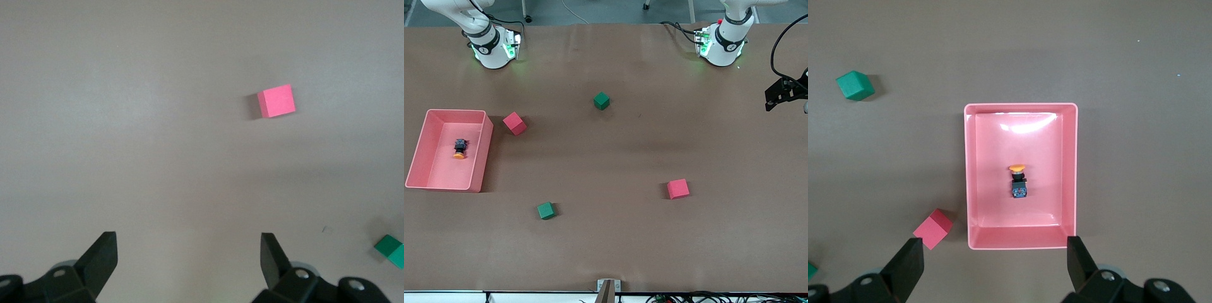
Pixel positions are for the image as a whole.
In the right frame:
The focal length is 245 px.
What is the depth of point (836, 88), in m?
0.600
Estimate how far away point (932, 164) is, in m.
0.621
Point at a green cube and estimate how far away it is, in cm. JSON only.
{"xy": [855, 85], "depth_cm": 55.3}
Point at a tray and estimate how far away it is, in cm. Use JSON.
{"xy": [997, 189], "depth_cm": 62.7}
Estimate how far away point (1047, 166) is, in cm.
62.1
